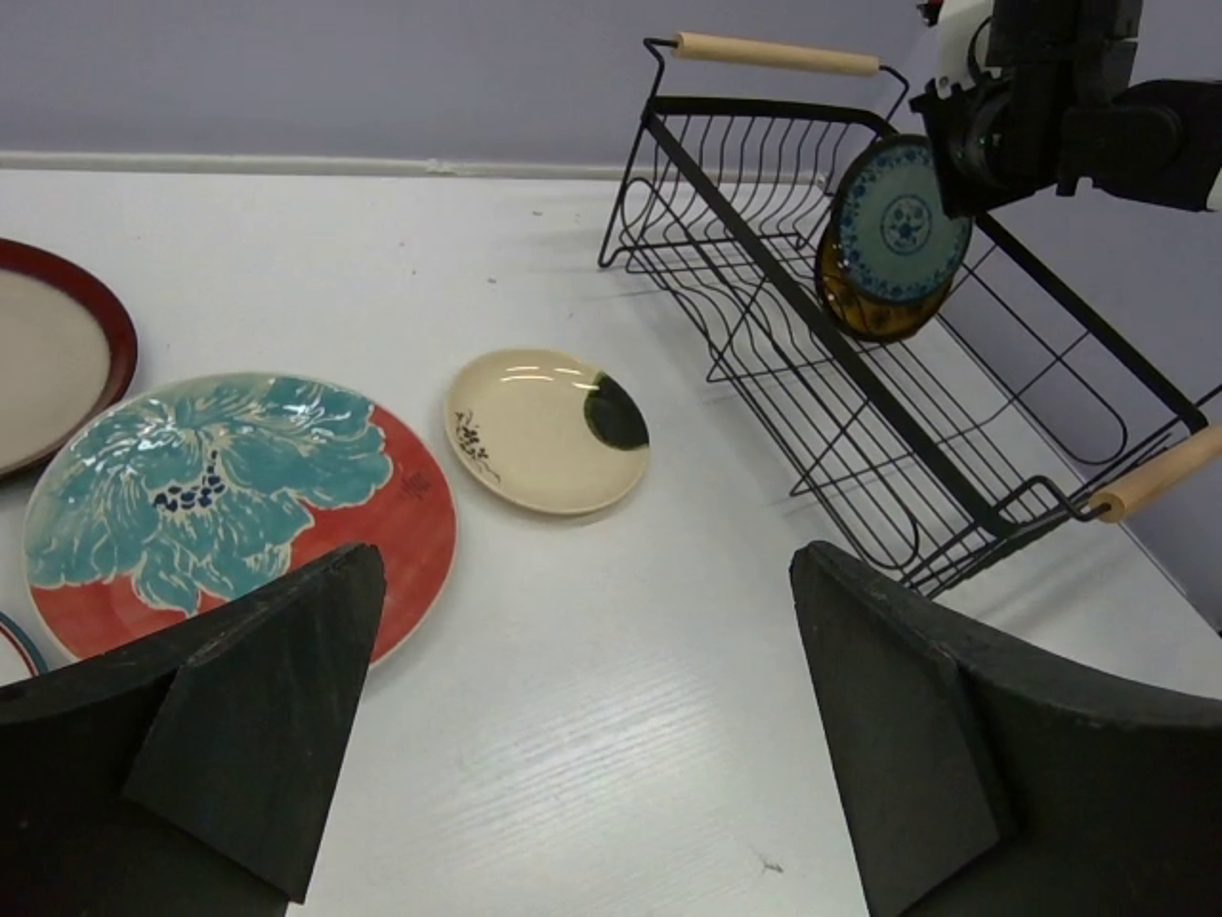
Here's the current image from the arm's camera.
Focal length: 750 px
**Question:** The cream plate near (541, 425) is how far from the camera?
(1) 13.5 cm (2) 27.1 cm (3) 54.5 cm (4) 109.6 cm
**Answer:** (3) 54.5 cm

**Question:** Given the red-rimmed beige plate near (65, 329) and the blue plate near (902, 247), return the one closer to the camera.
(1) the red-rimmed beige plate (2) the blue plate
**Answer:** (1) the red-rimmed beige plate

**Question:** Would you say the cream plate near (541, 425) is wider than 6 cm?
(1) Yes (2) No
**Answer:** (1) Yes

**Question:** How far is it from the cream plate near (541, 425) over to the blue plate near (902, 247)?
(1) 35.9 cm (2) 67.3 cm
**Answer:** (1) 35.9 cm

